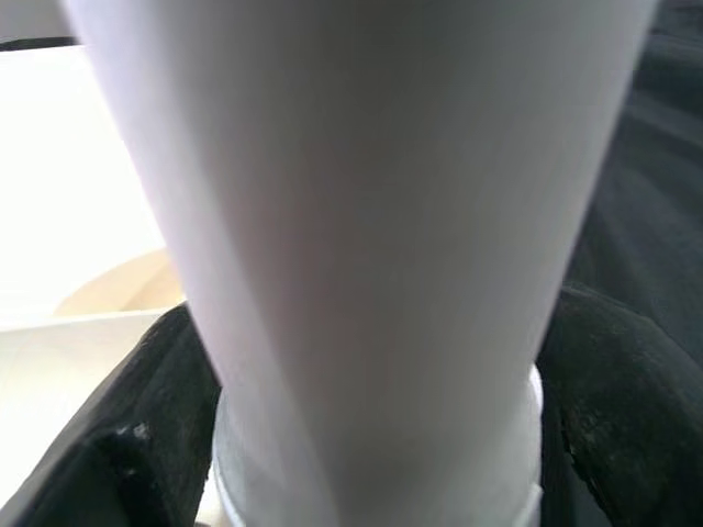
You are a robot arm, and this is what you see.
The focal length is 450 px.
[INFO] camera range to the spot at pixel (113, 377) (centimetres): 6.6
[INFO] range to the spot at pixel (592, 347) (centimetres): 6.6
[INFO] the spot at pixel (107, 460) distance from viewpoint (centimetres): 5.8
